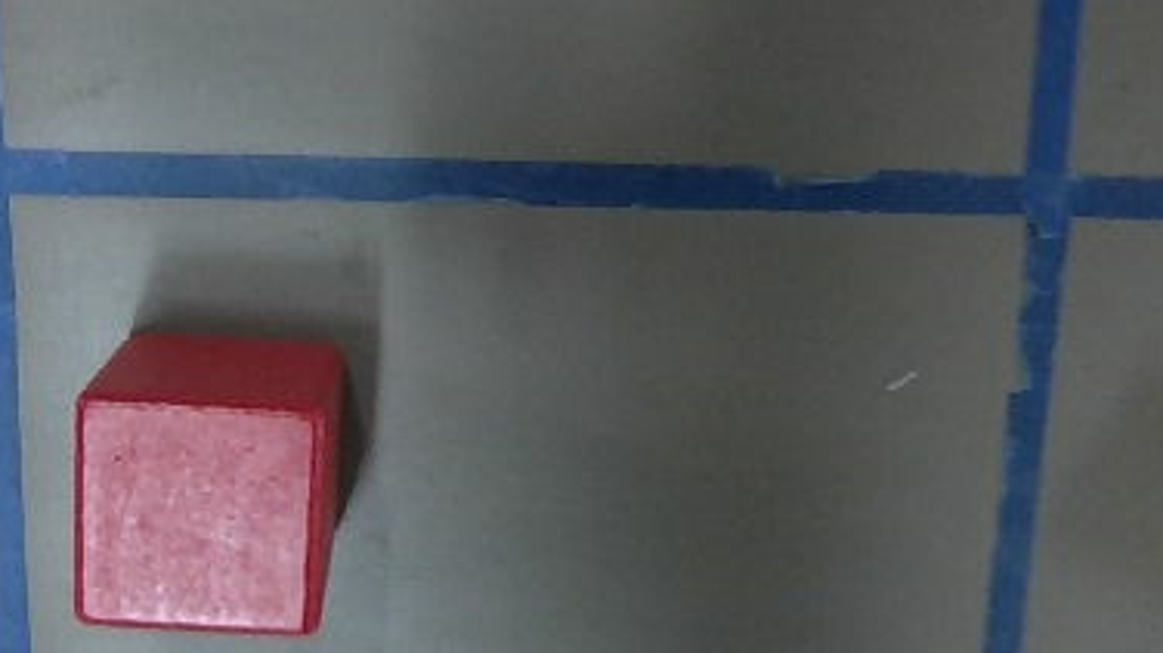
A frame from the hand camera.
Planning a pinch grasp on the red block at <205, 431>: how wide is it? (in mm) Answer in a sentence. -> The real width of the red block at <205, 431> is roughly 51mm.
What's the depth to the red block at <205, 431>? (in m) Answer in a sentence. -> The red block at <205, 431> sits 0.280m from the camera.
